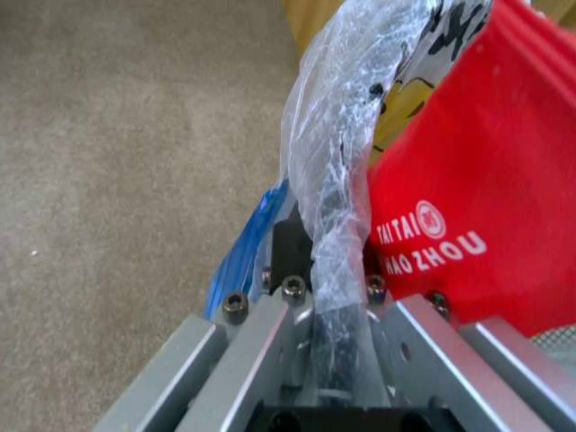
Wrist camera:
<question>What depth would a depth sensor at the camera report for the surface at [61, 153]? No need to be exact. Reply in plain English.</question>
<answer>18 in or so.</answer>
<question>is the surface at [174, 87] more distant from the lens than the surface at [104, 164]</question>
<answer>yes</answer>
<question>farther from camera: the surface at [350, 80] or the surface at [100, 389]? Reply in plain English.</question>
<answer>My answer is the surface at [100, 389].</answer>
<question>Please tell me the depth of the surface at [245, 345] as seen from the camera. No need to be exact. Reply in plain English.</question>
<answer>Estimated at 3 in.</answer>
